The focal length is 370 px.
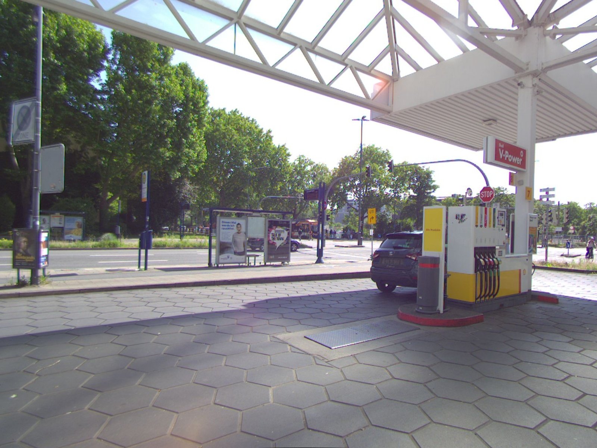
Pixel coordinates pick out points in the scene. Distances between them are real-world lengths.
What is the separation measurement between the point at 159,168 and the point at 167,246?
69.1 ft

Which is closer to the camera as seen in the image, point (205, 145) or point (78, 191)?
point (78, 191)

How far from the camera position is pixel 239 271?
12251mm

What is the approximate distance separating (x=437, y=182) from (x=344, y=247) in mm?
47640

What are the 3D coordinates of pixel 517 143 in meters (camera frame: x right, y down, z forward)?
(4.99, -1.76, 8.26)

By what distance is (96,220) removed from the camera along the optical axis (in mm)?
42053

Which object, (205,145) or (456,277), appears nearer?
(456,277)

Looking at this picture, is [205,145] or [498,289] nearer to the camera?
[498,289]

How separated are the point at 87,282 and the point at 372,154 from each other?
72.5m

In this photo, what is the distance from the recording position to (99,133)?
33.7 meters

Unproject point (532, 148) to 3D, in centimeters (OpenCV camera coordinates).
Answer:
(528, -165, 819)

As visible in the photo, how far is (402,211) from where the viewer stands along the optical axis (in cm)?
7137

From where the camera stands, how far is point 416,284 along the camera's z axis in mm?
6040

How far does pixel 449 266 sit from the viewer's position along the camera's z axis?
685 centimetres

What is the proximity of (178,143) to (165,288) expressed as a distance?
109 ft

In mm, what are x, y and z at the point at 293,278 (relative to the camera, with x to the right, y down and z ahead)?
(-162, 1555, 10968)

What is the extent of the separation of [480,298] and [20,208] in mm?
45680

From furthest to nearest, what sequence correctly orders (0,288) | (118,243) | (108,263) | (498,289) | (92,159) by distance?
(92,159)
(118,243)
(108,263)
(0,288)
(498,289)

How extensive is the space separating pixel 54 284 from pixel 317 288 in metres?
6.19

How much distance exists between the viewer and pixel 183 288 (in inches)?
331

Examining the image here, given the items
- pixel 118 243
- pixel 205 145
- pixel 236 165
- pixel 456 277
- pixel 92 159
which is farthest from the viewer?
pixel 236 165

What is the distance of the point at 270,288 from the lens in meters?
8.82

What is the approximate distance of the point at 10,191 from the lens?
126ft
